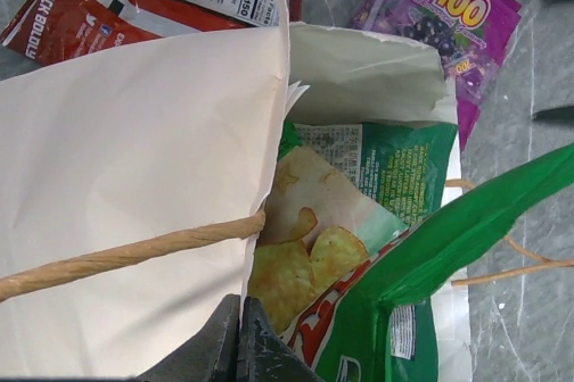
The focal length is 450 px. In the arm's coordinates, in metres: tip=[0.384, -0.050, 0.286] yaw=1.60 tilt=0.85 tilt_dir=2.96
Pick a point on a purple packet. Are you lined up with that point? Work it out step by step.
Purple packet: pixel (459, 15)
Going straight down, the gripper lands at: (203, 258)
Error right in the picture ≈ 0.227 m
Error up in the picture ≈ 0.219 m
Picture right, in the arm's axes = (cos(yaw), sin(yaw)) = (cos(1.60), sin(1.60)) = (-0.029, 1.000)
Picture up, in the arm's axes = (-sin(yaw), cos(yaw)) = (-1.000, -0.029)
Move = error right × picture right + error up × picture up = 0.227 × (-0.029, 1.000) + 0.219 × (-1.000, -0.029) = (-0.226, 0.221) m
Target = tip + move = (0.384, -0.050) + (-0.226, 0.221) = (0.158, 0.171) m
Length of the move = √((-0.226)² + 0.221²) = 0.316 m
Lined up (within 0.02 m)? 0.316 ≥ 0.02, so no
